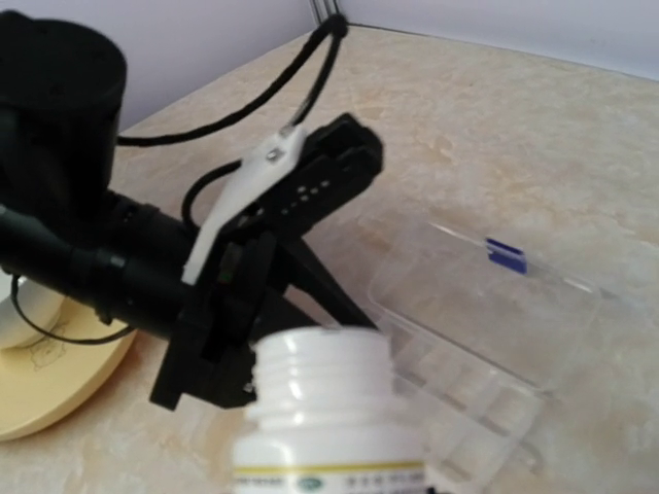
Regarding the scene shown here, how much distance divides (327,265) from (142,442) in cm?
17.5

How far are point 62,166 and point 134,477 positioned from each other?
196 mm

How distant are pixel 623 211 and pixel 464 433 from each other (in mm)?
201

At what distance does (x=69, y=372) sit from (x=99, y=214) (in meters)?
0.192

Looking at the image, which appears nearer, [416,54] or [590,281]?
[590,281]

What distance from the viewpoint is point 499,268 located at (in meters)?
0.331

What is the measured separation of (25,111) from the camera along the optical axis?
0.516 ft

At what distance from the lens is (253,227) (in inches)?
8.92

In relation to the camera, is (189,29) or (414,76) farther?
(189,29)

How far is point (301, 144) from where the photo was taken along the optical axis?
19.7cm

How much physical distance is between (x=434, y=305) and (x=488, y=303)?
3.4 centimetres

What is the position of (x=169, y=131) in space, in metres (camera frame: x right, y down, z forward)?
(-0.204, -0.153, 0.667)

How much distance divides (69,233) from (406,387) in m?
0.190

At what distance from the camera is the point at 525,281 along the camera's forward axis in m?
0.317

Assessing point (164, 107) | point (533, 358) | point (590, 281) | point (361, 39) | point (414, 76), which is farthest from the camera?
point (164, 107)

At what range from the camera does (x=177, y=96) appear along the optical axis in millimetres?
799

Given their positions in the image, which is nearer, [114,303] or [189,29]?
[114,303]

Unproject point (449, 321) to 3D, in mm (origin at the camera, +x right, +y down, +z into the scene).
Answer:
(76, 45, 311)

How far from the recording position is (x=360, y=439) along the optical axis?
0.075 metres

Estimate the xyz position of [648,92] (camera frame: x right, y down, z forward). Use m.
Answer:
(0.308, -0.147, 0.441)

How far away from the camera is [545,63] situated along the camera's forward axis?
53.4cm

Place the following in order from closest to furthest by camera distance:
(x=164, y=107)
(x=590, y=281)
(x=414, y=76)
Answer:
(x=590, y=281) → (x=414, y=76) → (x=164, y=107)

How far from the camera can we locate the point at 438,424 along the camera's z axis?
262mm
